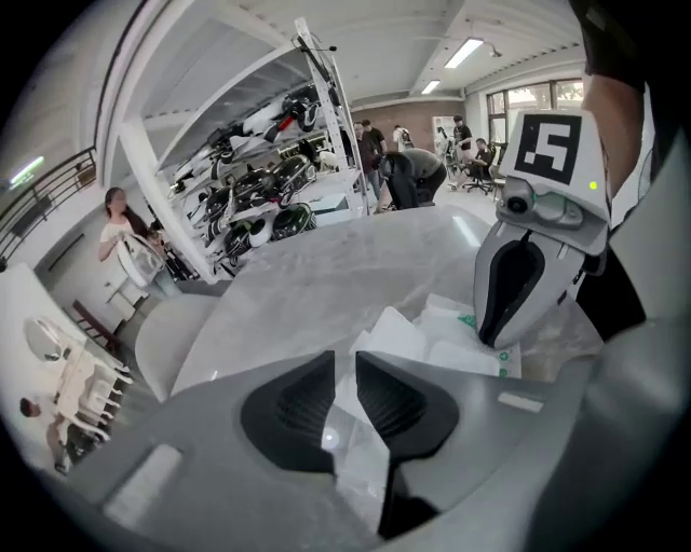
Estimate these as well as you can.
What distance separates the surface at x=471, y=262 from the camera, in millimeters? 241
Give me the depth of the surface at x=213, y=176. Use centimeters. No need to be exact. 88
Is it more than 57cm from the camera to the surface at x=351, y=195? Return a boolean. True
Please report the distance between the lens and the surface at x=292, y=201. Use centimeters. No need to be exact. 101
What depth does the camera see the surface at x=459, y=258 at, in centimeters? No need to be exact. 26
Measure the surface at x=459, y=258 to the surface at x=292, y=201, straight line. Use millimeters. 1037
